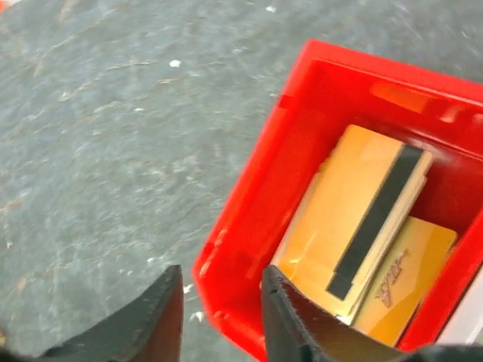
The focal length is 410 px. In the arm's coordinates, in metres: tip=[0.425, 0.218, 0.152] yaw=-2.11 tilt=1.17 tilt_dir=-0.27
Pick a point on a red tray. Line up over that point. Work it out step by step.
Red tray: at (253, 217)
Spot straight below the gripper: (325, 288)
Error right in the image ≈ -0.027 m
Error up in the image ≈ 0.039 m
Image right, in the arm's axes = (cos(yaw), sin(yaw)) = (cos(-2.11), sin(-2.11)) = (-0.513, -0.858)
Image up, in the arm's axes = (-sin(yaw), cos(yaw)) = (0.858, -0.513)
Move = error right × image right + error up × image up = -0.027 × (-0.513, -0.858) + 0.039 × (0.858, -0.513) = (0.047, 0.003) m
Target = tip + move = (0.425, 0.218) + (0.047, 0.003) = (0.472, 0.221) m
Length of the move = √(0.047² + 0.003²) = 0.047 m
Lined up before the move (within 0.02 m)? 0.047 ≥ 0.02, so no
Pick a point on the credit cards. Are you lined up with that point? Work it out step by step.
Credit cards: at (342, 212)
Spot straight below the gripper: (325, 288)
Error right in the image ≈ 0.014 m
Error up in the image ≈ 0.045 m
Image right, in the arm's axes = (cos(yaw), sin(yaw)) = (cos(-2.11), sin(-2.11)) = (-0.513, -0.858)
Image up, in the arm's axes = (-sin(yaw), cos(yaw)) = (0.858, -0.513)
Move = error right × image right + error up × image up = 0.014 × (-0.513, -0.858) + 0.045 × (0.858, -0.513) = (0.031, -0.035) m
Target = tip + move = (0.425, 0.218) + (0.031, -0.035) = (0.456, 0.183) m
Length of the move = √(0.031² + (-0.035)²) = 0.047 m
Lined up (within 0.02 m)? 0.047 ≥ 0.02, so no
